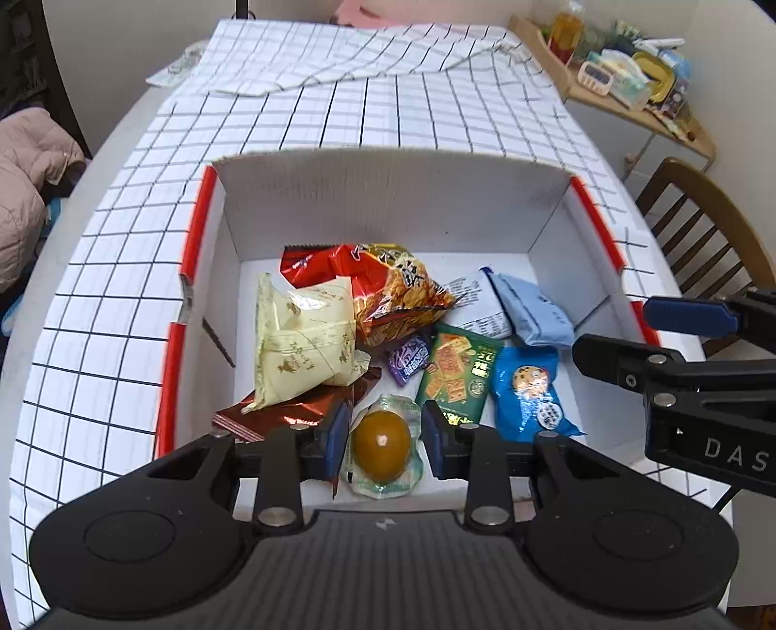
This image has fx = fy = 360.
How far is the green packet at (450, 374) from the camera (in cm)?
25.5
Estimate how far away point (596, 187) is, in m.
0.429
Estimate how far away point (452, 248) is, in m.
0.323
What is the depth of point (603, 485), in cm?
6.2
